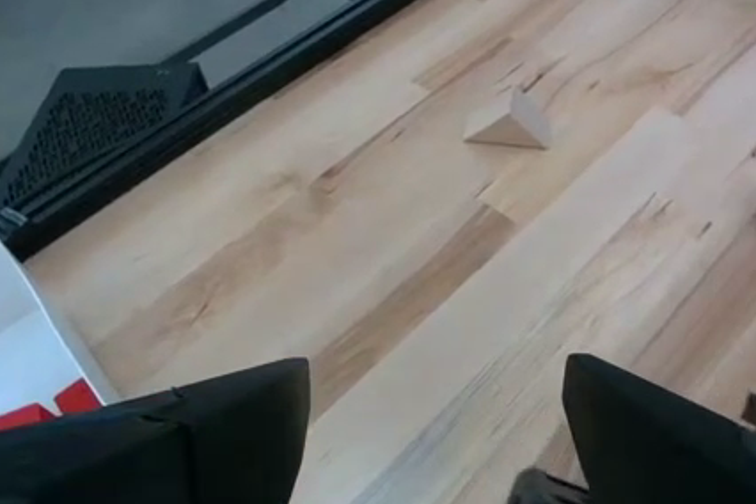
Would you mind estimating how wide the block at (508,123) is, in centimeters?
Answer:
approx. 3.5 centimeters
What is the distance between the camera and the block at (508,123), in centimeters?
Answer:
approx. 38.3 centimeters
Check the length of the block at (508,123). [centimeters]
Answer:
approx. 5.2 centimeters
